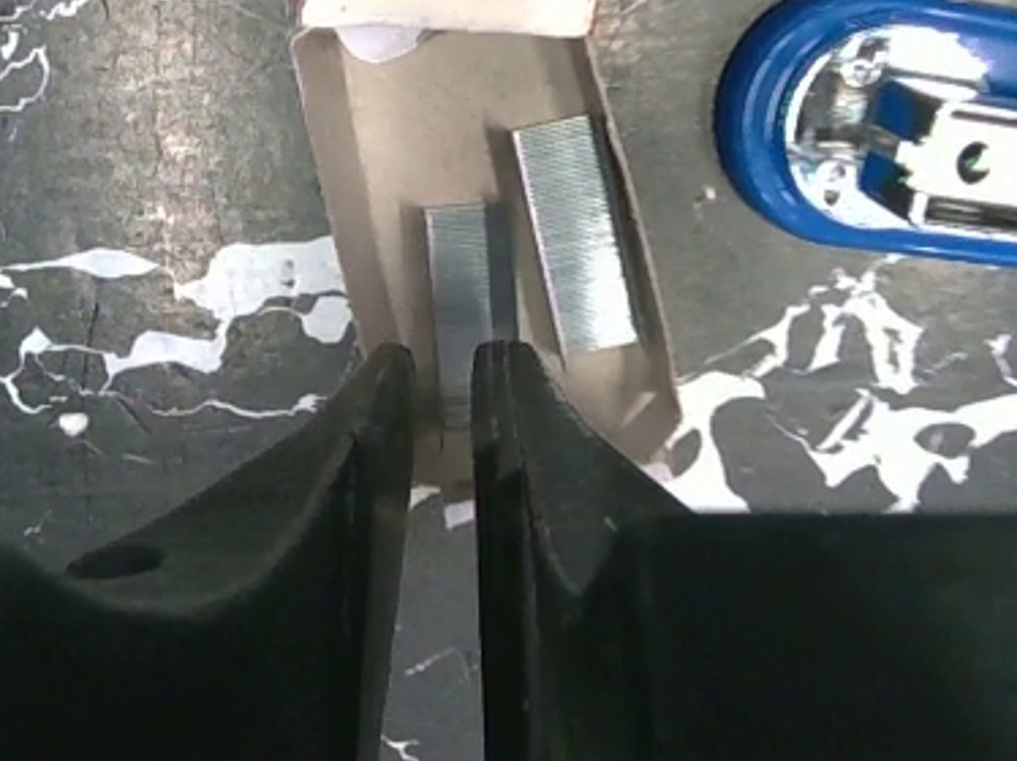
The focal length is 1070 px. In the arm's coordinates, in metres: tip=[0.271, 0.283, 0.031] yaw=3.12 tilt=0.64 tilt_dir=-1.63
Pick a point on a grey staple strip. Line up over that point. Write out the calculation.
Grey staple strip: at (564, 164)
Going straight down, the gripper lands at: (444, 348)
Offset right in the image ≈ 0.016 m
Offset up in the image ≈ 0.026 m
Image right, in the arm's axes = (cos(yaw), sin(yaw)) = (cos(3.12), sin(3.12)) = (-1.000, 0.022)
Image up, in the arm's axes = (-sin(yaw), cos(yaw)) = (-0.022, -1.000)
Move = offset right · image right + offset up · image up = 0.016 · (-1.000, 0.022) + 0.026 · (-0.022, -1.000) = (-0.017, -0.026) m
New position = tip + move = (0.271, 0.283) + (-0.017, -0.026) = (0.254, 0.257) m
Distance to move = √((-0.017)² + (-0.026)²) = 0.031 m
Lined up already (within 0.02 m)? 0.031 ≥ 0.02, so no
